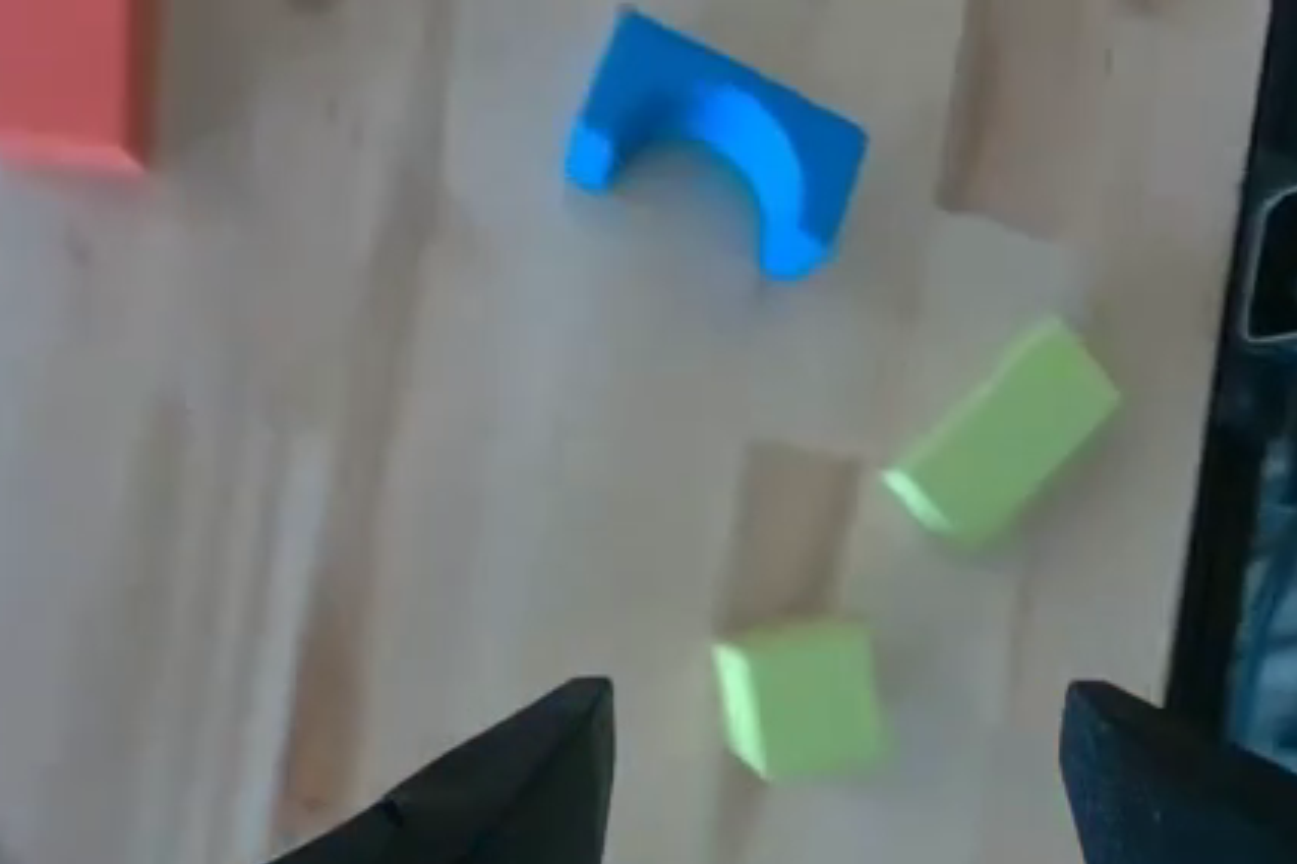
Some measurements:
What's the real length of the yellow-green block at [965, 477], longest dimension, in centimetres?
6.2 cm
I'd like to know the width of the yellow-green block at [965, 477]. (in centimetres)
3.1 cm
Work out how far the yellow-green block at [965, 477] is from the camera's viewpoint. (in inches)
9.7 in
